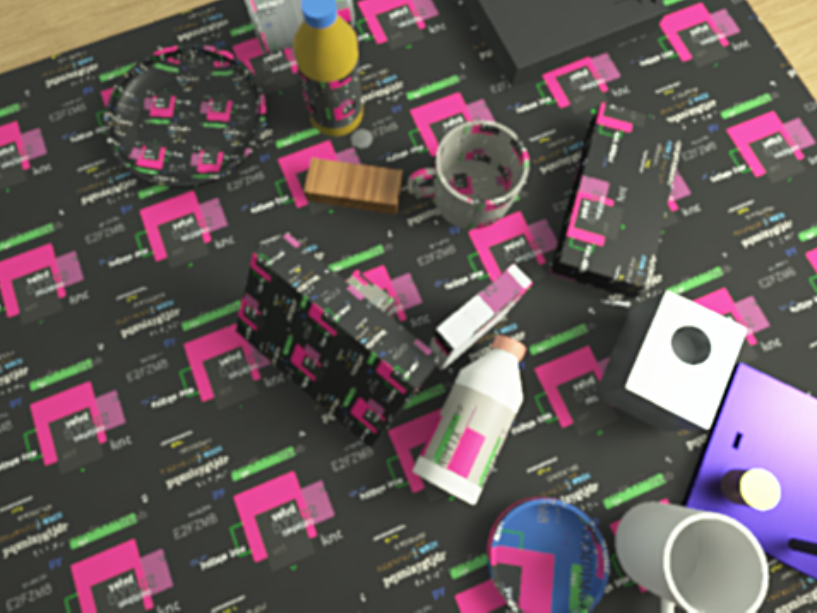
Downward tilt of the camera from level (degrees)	76°
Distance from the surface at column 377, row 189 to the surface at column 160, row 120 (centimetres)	26.7 cm
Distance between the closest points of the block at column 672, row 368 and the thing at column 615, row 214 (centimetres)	1.3 cm
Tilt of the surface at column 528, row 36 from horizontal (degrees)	0°
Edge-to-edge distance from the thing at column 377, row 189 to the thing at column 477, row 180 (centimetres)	1.1 cm
